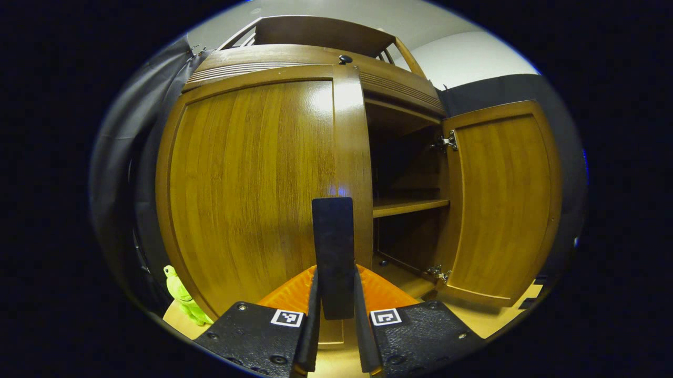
1. how far between pixel column 343, row 71 and pixel column 206, row 128
Give it in millimeters. Leave out the unit.
185
2. Give me the range from the camera to pixel column 338, row 243. Give it in millimeters. Leave out the unit.
124
3. Distance of pixel column 212, row 97 from the lens in millimeters? Leave out the unit.
140
4. How far back from the lens is pixel column 206, row 128 in millimeters? Leave out the unit.
142
5. How far is pixel column 338, row 243 away from pixel column 212, row 97 in millimeters? Leave out the unit.
245
6. From the viewpoint of this shot, is pixel column 295, row 181 under 100 mm away?
No
7. What's the camera depth reading for pixel column 343, row 71 in millimeters? Leave out the unit.
162
8. What depth does the camera see pixel column 308, row 295 at in millimeters? Leave out the unit.
90
